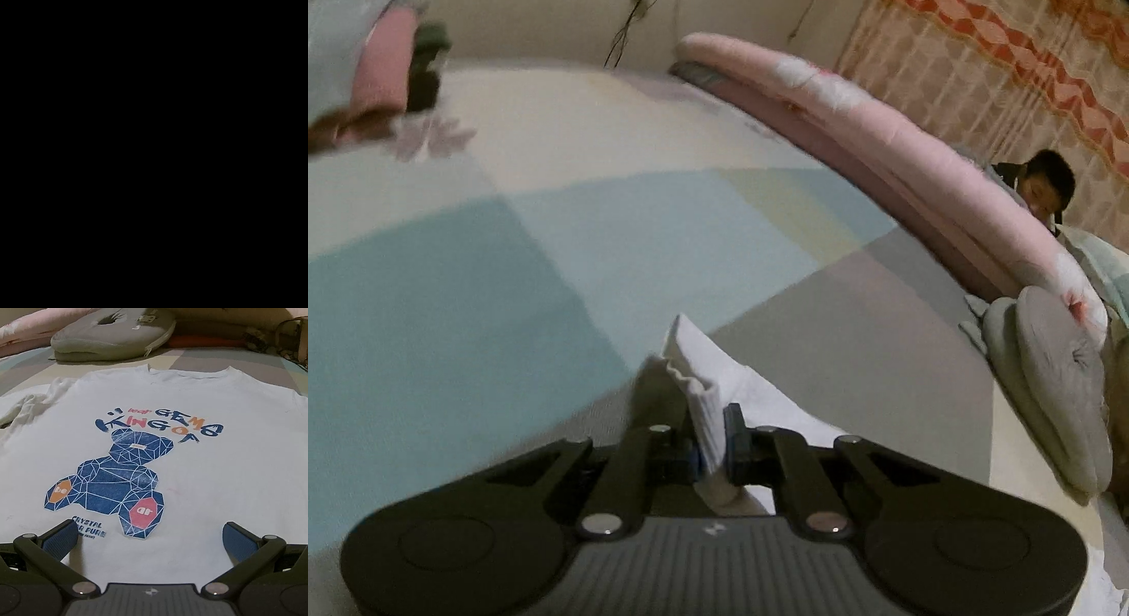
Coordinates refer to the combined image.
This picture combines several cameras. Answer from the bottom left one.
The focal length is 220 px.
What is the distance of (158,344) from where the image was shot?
0.473 m

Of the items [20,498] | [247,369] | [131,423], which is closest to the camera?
[20,498]

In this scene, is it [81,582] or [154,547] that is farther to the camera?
[154,547]

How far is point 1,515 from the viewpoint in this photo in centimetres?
16.4

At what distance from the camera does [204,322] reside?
56.8cm

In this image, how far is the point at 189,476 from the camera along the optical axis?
0.605ft

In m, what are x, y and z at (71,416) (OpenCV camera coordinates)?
(-0.111, -0.062, 0.284)

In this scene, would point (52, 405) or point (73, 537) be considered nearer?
point (73, 537)

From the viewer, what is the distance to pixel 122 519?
0.157 meters

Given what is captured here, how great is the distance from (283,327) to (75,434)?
2.089 ft

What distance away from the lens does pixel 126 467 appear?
7.80 inches

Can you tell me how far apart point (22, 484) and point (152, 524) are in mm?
136

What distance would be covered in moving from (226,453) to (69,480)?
5.72 inches

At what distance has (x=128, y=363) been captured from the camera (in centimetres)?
44.5

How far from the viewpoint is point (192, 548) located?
5.35 inches

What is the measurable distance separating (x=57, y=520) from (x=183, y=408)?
191mm

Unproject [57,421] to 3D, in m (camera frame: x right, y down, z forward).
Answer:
(-0.129, -0.055, 0.280)

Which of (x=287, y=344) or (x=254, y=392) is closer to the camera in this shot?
(x=254, y=392)

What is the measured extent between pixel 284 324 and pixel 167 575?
696mm

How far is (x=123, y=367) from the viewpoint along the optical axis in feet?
1.420

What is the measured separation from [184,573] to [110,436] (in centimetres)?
16.1

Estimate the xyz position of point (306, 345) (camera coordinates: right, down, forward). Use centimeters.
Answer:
(38.7, -30.0, 41.5)

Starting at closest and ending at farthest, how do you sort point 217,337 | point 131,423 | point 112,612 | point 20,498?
point 112,612
point 20,498
point 131,423
point 217,337
